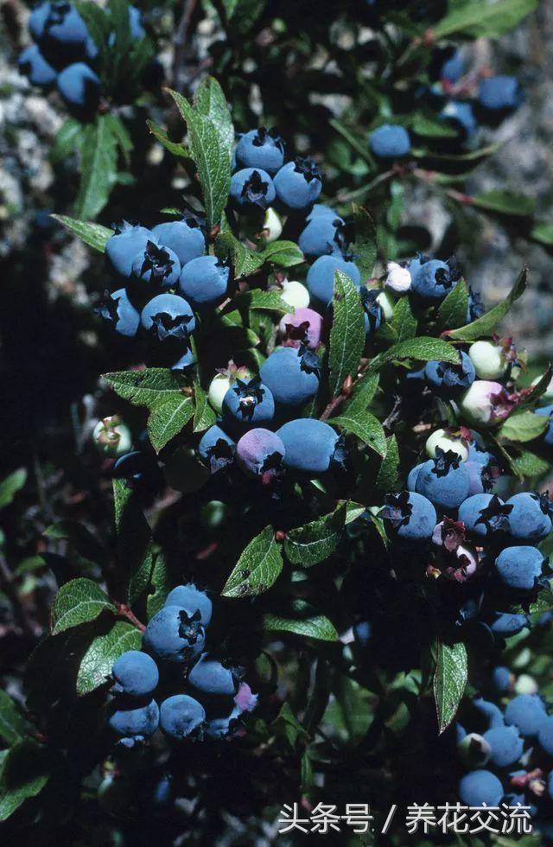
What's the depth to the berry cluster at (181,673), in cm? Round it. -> 18
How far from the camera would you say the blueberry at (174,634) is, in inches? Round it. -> 7
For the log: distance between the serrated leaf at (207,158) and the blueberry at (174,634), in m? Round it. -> 0.07
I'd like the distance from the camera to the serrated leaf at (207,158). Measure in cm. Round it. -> 18
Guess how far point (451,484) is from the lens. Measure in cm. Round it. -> 17
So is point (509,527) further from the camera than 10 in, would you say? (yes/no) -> No.
